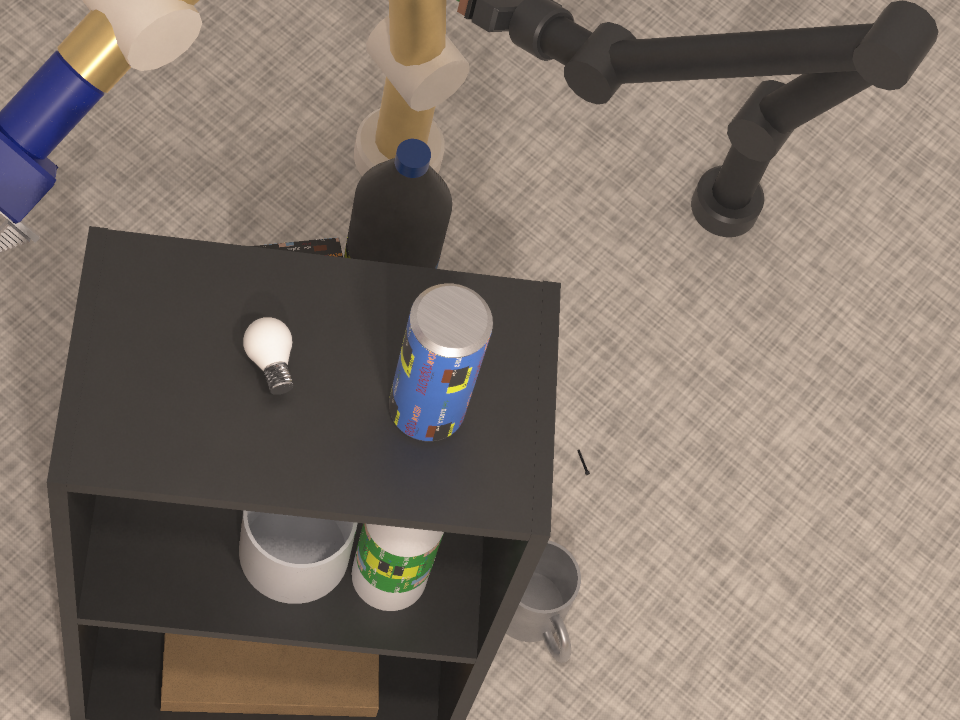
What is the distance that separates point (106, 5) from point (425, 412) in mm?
495

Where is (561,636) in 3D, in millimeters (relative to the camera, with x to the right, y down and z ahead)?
(73, 249, 1848)

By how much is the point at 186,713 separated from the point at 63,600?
0.311 metres

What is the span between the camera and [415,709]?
1.853 meters

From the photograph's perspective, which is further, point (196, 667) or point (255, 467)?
point (196, 667)

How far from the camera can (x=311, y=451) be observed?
1.388 m

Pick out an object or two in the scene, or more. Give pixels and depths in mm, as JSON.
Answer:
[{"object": "can", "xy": [439, 361], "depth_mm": 1296}, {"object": "mug", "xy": [548, 602], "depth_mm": 1929}]

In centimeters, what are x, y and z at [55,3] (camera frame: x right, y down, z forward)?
(-44.6, -37.5, 216.0)

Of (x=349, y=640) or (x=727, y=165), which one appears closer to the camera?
(x=349, y=640)

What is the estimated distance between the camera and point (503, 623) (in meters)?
1.537

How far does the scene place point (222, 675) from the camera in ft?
5.950

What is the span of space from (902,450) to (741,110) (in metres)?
0.379

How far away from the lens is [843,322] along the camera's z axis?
6.962 ft

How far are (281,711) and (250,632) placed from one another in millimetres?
252

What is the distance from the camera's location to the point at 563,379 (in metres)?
2.044

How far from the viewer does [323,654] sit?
6.023 ft

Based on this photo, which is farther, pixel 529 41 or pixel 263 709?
pixel 529 41

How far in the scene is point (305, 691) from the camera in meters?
1.818
